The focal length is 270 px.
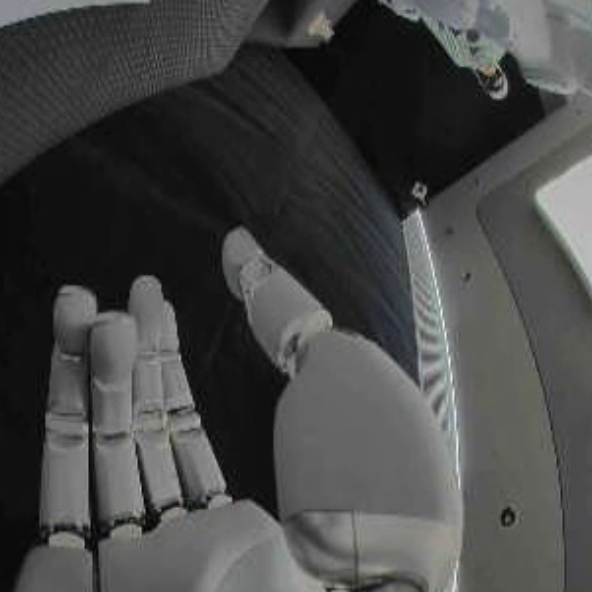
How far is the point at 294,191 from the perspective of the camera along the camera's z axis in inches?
53.62

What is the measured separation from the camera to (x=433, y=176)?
2.734 m

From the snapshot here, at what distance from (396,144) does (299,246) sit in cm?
201.7

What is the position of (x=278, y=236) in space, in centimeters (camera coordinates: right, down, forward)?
(-7.2, -20.4, 114.5)

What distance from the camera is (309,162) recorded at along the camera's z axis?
1.627 m

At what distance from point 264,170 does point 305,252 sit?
0.370 metres

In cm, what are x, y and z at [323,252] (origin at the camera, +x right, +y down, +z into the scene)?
(14.5, -18.1, 139.9)

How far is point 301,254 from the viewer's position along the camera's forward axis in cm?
124.1

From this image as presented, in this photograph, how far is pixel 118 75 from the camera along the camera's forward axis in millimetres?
264

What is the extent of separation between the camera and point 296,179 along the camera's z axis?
142.1 cm

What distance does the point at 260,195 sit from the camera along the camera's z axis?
1.145 meters

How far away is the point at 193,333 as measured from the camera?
27.03 inches

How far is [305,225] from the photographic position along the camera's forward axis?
1347 millimetres

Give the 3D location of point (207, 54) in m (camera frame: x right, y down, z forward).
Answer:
(-0.158, -0.420, 0.467)
